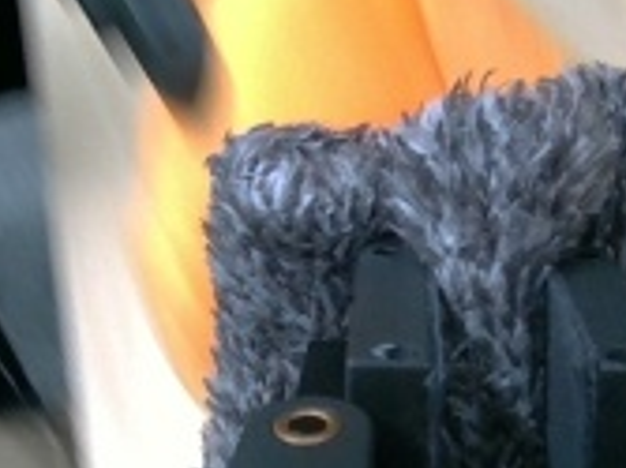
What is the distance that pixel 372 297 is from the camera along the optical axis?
80mm

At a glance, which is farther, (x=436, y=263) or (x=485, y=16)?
(x=485, y=16)

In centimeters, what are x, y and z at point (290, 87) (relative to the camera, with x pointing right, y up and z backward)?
(-0.3, 2.5, -13.9)

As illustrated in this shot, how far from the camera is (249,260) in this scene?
89mm

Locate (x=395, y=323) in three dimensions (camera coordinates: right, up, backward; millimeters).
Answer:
(8, -8, -76)

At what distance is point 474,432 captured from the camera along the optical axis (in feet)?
0.281

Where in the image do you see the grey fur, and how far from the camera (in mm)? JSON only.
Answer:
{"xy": [541, 219], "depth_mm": 84}

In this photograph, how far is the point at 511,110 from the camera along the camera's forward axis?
0.086 metres

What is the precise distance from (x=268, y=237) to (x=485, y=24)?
7.7cm

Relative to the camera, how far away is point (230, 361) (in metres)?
0.094

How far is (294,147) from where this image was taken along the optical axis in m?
0.089

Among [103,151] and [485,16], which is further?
[103,151]

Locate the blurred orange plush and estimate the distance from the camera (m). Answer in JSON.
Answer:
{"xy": [354, 28], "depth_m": 0.140}

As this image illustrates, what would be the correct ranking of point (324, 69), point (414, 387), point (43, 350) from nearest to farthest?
point (414, 387) → point (324, 69) → point (43, 350)

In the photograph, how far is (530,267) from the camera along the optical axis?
3.31 inches

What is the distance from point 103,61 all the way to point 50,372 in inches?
35.91

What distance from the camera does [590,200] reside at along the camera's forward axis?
3.35 inches

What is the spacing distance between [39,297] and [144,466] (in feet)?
3.755

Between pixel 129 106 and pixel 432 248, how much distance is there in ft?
0.998
